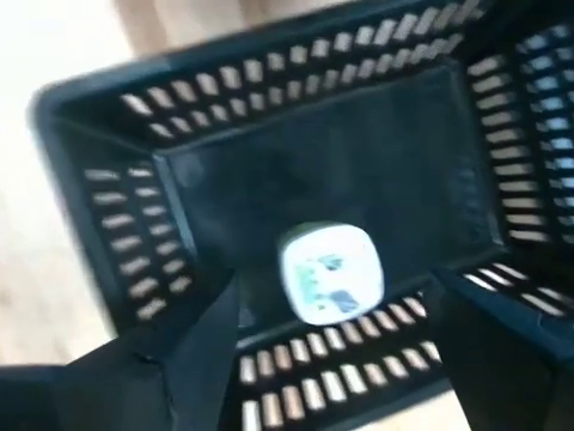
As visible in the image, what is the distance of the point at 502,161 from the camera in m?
0.147

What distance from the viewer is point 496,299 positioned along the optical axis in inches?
3.23

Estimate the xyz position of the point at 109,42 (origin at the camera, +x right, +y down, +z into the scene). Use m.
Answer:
(-0.065, -0.063, 0.144)

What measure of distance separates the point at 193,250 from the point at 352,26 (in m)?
0.096

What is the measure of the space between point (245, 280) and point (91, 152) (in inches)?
2.88

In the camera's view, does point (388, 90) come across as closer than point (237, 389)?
No

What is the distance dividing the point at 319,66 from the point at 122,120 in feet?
0.199

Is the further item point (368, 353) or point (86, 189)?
point (368, 353)

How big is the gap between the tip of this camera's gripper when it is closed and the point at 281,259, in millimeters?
21

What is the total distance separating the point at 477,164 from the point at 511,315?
0.098 meters

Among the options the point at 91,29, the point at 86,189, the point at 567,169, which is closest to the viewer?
the point at 86,189

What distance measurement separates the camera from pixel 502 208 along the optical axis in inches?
6.06

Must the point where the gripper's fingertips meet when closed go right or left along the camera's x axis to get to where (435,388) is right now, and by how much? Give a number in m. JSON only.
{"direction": "right", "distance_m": 0.027}

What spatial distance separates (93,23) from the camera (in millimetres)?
143

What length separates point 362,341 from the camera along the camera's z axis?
133 millimetres

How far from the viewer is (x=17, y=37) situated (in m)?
0.141

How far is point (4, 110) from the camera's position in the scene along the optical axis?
0.142 meters

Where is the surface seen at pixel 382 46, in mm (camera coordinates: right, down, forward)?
(30, -53, 120)

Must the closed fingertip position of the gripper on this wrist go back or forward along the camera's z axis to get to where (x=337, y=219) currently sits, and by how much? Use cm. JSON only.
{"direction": "forward", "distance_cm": 4.5}

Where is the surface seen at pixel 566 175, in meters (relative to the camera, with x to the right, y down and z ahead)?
(0.092, -0.013, 0.123)

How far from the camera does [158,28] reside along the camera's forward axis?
14.5 centimetres

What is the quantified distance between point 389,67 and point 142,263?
10.7cm

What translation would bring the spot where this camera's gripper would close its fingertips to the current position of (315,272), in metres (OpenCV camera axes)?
(-0.006, -0.001, 0.009)

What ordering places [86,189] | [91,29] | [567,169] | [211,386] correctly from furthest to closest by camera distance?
[91,29] > [567,169] > [86,189] > [211,386]

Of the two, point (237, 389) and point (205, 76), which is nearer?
point (205, 76)

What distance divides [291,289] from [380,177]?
0.063 metres

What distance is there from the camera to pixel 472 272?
0.502 feet
